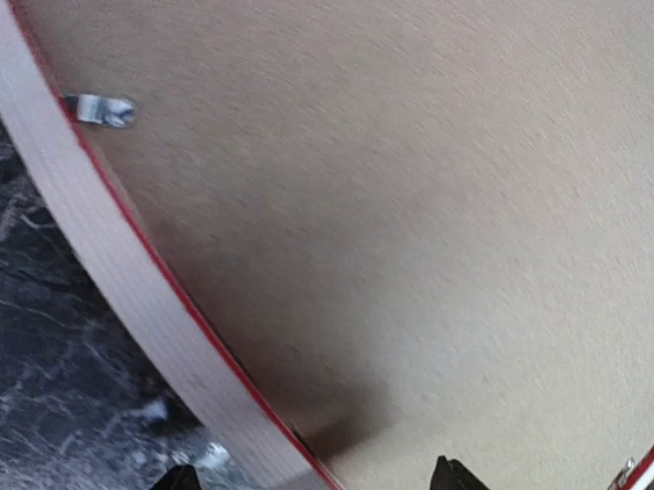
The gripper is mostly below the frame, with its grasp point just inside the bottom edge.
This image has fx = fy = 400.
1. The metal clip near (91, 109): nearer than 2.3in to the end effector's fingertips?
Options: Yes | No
No
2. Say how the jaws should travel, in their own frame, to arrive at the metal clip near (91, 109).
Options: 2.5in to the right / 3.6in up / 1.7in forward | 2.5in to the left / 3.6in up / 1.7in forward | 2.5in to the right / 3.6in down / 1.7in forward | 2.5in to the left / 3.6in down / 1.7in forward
2.5in to the left / 3.6in up / 1.7in forward
